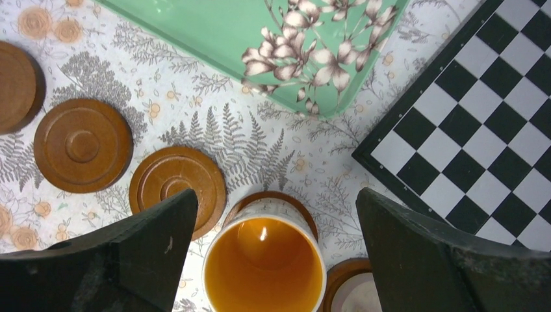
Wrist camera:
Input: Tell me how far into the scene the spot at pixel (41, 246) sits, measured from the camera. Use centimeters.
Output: 32.5
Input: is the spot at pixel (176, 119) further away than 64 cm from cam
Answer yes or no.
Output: no
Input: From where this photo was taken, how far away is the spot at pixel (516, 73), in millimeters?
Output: 309
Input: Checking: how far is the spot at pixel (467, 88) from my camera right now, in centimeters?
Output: 30.9
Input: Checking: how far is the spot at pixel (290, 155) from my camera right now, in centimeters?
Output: 32.8
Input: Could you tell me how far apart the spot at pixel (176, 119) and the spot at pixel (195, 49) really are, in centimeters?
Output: 8.4
